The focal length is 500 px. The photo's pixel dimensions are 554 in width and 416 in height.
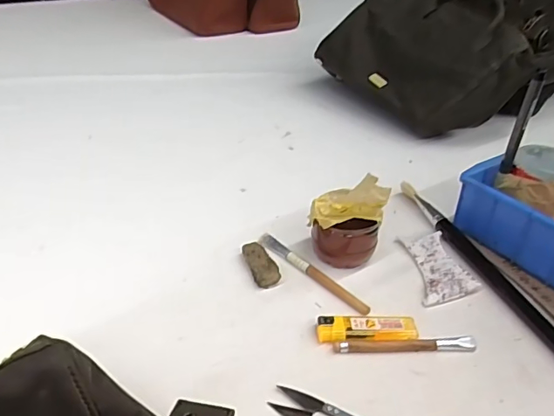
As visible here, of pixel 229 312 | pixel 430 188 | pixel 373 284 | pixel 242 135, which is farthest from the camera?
pixel 242 135

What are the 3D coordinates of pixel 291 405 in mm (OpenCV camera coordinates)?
(10, 134, 339)

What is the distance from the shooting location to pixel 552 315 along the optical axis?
41.6 cm

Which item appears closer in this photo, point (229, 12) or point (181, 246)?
point (181, 246)

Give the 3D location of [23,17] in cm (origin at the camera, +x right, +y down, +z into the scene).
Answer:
(-49.1, -36.9, 97.0)

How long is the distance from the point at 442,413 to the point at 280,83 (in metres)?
0.612

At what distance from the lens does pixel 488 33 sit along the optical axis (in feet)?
2.295

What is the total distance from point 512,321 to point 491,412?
98 mm

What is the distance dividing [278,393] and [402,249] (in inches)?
7.91

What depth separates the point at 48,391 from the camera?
246mm

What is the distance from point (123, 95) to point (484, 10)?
570mm

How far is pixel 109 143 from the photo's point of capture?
0.634 meters

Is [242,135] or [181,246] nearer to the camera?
[181,246]

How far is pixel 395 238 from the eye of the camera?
1.621ft

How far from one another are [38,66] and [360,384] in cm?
74.9

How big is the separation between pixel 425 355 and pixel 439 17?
0.547 meters

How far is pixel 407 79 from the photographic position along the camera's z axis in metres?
0.705

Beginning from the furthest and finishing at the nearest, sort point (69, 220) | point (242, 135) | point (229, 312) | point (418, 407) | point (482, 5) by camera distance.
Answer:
point (482, 5), point (242, 135), point (69, 220), point (229, 312), point (418, 407)

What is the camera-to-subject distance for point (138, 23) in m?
1.028

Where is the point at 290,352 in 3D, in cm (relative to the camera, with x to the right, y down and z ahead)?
(1.0, 10.9, 37.5)

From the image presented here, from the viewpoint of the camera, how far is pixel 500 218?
0.471m

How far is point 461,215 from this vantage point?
507 millimetres

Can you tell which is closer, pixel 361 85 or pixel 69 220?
pixel 69 220
